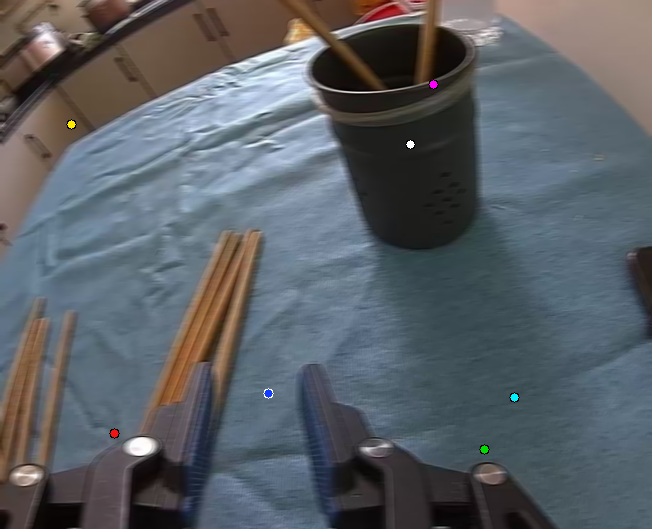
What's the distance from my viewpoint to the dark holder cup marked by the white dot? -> 6.1 inches
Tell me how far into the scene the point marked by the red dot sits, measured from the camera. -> 7.3 inches
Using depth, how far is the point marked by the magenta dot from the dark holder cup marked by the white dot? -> 1.2 inches
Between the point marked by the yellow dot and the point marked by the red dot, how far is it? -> 63.4 inches
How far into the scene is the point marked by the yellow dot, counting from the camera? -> 50.5 inches
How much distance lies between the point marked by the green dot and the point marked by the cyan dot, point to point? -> 1.0 inches
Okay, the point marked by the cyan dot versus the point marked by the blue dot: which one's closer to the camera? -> the point marked by the cyan dot
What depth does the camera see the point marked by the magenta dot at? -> 5.2 inches
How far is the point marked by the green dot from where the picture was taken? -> 5.5 inches
